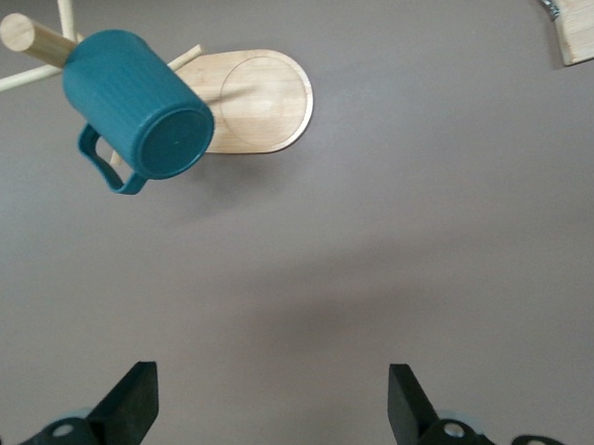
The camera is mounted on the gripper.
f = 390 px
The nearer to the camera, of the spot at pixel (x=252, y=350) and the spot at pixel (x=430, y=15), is the spot at pixel (x=430, y=15).
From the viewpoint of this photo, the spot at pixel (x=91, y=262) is 58.6 cm away.
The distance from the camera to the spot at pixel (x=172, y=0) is 52.9 cm.
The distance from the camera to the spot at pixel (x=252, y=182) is 55.1 cm.
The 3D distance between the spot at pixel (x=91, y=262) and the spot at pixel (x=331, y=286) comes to 36.1 cm.
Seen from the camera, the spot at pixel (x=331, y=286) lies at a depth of 56.0 cm.
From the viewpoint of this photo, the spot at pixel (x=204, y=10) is 52.8 cm away.
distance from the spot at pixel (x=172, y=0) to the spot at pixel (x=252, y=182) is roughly 26.8 cm
